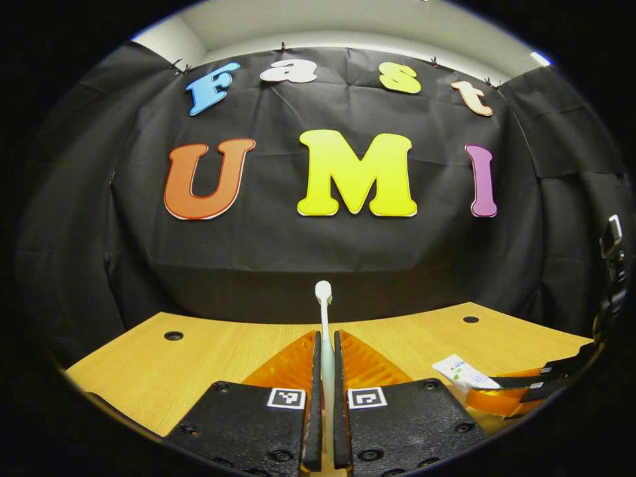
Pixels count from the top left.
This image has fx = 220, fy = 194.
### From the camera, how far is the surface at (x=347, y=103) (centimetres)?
55.6 centimetres

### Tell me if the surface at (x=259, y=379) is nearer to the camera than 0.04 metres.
No

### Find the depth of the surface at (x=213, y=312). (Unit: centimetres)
51.7 centimetres

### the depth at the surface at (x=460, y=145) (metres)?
0.541 metres

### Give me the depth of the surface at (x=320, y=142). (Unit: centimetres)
54.6 centimetres

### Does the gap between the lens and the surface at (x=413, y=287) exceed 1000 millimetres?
No

